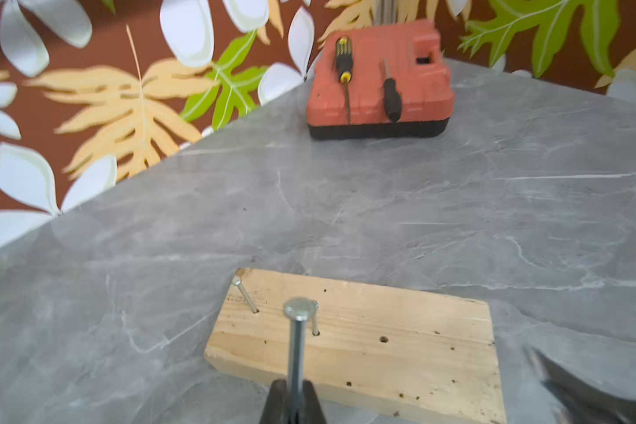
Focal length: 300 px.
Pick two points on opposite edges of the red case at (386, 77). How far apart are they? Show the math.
Actual size ≈ 18.5 cm
Opposite edges: (314, 79), (450, 77)
Size in pixels = √((450 − 314)² + (79 − 77)²) = 136 px
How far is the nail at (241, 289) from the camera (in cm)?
27.1
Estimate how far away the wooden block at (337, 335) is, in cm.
21.1
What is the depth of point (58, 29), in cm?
36.4
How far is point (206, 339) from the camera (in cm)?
27.9
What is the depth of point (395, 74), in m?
0.41
